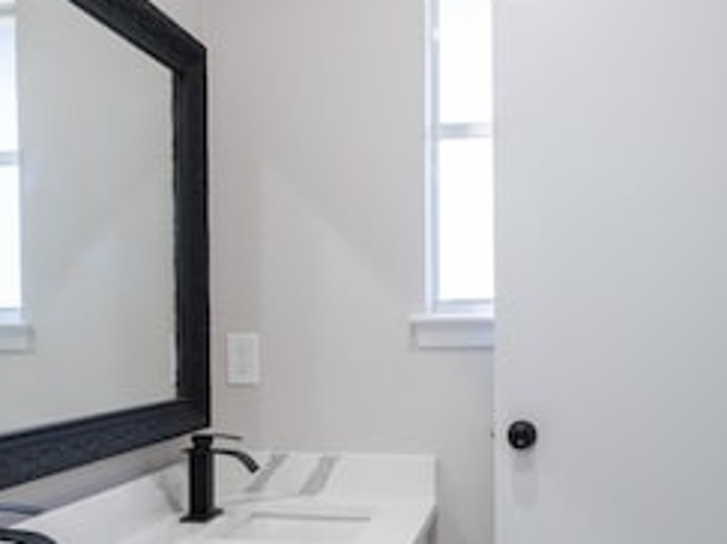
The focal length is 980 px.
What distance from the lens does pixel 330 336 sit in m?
2.46

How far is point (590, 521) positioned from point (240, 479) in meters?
0.84

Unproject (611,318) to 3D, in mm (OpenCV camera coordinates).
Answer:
(543, 110, 2262)

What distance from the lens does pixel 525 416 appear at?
7.48 ft

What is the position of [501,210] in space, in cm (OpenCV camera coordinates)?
(31, -13, 232)

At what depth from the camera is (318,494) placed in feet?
7.89

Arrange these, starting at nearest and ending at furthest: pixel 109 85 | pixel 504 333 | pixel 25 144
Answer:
pixel 25 144
pixel 109 85
pixel 504 333

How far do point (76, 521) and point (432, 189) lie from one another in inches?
49.0

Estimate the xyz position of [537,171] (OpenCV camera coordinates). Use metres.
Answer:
(0.38, -0.22, 2.31)

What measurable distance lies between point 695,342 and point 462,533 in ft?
2.30

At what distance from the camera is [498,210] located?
91.4 inches

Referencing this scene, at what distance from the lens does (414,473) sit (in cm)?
239

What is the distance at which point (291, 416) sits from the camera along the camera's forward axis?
8.07 feet

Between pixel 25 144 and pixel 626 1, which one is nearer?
pixel 25 144

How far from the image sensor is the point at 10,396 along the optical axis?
1.48 meters

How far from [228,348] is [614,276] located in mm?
942

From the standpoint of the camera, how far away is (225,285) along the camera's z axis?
2.50 metres

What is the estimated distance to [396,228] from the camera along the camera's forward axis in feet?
8.08

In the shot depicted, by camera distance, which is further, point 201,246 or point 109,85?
point 201,246

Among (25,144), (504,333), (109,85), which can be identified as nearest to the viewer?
(25,144)

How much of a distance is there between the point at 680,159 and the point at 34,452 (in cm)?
152

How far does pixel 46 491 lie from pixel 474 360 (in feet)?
3.75
